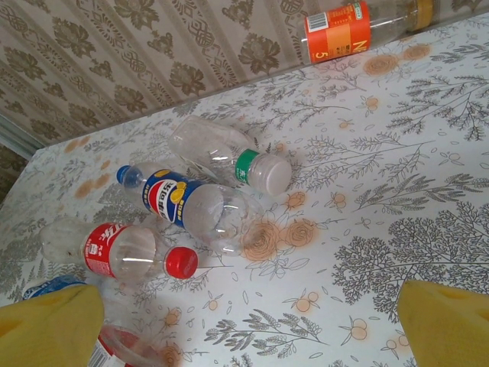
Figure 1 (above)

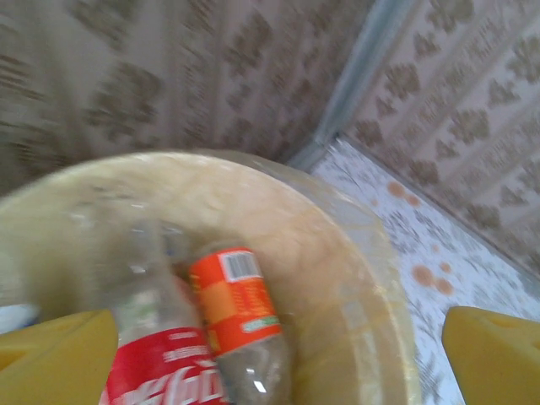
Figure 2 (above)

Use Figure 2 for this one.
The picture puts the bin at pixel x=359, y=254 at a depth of 220 millimetres.
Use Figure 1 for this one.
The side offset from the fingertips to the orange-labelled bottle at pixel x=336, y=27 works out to 112 millimetres right.
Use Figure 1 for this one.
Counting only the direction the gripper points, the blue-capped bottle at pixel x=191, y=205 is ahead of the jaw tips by 186 millimetres.
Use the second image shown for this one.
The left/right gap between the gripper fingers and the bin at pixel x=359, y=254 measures 55 millimetres right.
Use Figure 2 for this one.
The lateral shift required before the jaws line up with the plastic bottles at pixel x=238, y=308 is 28 millimetres left.
